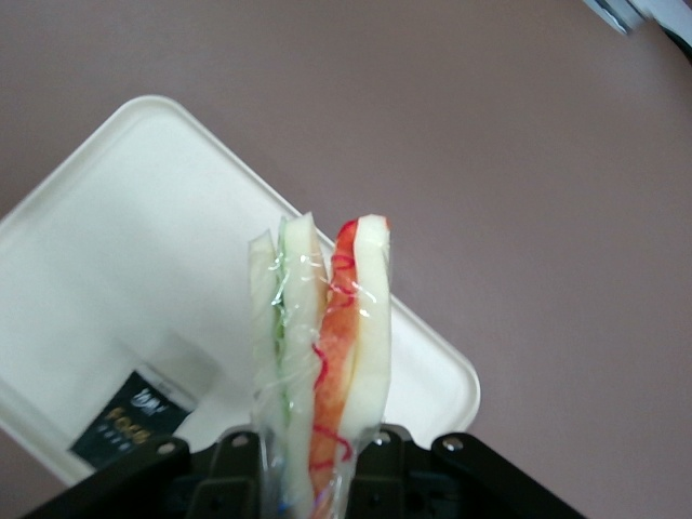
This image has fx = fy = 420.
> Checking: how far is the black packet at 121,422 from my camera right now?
around 298 mm
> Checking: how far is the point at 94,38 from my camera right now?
around 346 mm
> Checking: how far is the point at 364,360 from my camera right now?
around 129 mm
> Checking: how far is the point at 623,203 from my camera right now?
around 383 mm
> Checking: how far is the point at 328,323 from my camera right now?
around 135 mm
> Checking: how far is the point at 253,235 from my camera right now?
around 346 mm
